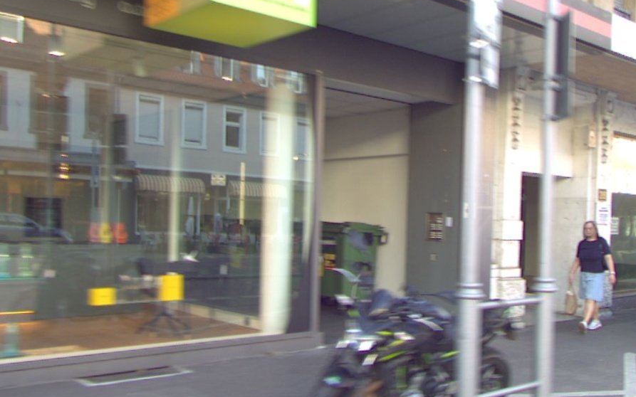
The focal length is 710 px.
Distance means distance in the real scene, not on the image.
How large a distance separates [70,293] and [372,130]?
200 inches

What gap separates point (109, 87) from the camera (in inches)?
381

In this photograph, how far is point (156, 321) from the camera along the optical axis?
28.3 feet

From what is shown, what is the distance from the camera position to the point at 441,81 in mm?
9251

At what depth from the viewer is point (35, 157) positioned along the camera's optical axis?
1084 cm

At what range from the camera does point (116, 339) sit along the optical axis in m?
7.41

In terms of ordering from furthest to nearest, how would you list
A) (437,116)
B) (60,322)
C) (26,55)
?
(437,116), (60,322), (26,55)

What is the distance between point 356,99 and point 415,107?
33.8 inches

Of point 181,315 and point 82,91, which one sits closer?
point 181,315

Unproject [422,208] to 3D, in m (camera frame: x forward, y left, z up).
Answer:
(9.93, -1.45, -0.14)

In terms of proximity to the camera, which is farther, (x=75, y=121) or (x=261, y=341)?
(x=75, y=121)

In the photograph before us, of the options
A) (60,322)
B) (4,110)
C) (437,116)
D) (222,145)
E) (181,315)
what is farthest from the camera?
(222,145)

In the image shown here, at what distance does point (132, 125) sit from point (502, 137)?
6.41m

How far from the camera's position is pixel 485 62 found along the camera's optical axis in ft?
13.4

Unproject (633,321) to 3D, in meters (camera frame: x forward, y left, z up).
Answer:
(10.90, -4.82, -1.83)

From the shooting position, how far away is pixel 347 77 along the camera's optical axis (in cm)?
821

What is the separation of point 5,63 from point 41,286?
8.42ft

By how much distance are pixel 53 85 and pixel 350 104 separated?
4232 millimetres

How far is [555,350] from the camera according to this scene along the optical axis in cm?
819

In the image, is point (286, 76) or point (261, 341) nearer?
point (261, 341)

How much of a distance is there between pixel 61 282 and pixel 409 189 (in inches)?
193

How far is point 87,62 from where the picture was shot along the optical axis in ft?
26.7

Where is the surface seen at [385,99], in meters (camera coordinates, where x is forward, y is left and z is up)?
(10.28, -0.96, 1.36)
